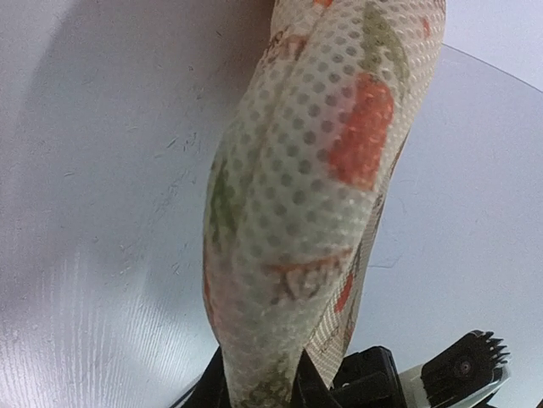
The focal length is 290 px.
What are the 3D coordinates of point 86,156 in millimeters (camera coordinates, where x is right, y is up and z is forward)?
(-54, 13, 75)

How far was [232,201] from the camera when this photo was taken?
0.060 meters

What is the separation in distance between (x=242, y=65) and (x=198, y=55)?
0.034 m

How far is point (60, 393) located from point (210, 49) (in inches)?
6.60

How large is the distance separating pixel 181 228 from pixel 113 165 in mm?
62

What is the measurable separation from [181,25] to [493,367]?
214 mm

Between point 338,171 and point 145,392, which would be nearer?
point 338,171

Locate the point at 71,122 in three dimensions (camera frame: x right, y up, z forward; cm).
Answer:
(-5.3, 2.1, 6.6)

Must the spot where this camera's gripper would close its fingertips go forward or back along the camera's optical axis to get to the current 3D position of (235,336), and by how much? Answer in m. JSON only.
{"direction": "back", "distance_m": 0.033}

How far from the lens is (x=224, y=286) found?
0.198 ft

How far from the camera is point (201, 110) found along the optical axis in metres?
0.119

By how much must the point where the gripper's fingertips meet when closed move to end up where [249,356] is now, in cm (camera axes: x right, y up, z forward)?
(-0.2, 1.6, -3.2)

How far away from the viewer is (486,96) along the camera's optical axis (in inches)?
23.12

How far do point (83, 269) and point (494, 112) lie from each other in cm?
87.7

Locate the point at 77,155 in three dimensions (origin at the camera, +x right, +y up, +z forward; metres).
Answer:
(-0.055, 0.013, 0.072)

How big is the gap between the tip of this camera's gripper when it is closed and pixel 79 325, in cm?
7.4

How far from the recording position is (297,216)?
0.055 metres

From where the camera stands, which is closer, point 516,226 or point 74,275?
point 74,275

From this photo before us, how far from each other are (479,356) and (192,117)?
0.631ft

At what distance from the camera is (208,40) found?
10.2 centimetres

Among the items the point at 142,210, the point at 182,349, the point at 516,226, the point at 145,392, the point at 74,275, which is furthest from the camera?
the point at 516,226

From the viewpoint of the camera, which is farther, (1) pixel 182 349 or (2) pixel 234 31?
(1) pixel 182 349

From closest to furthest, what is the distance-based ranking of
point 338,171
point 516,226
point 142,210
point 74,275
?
point 338,171
point 74,275
point 142,210
point 516,226

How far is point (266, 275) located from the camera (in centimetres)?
5.7

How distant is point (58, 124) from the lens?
2.45 inches

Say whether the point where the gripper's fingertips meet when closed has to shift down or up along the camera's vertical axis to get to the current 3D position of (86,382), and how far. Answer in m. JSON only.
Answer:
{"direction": "down", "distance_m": 0.039}

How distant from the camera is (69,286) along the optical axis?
0.277 ft
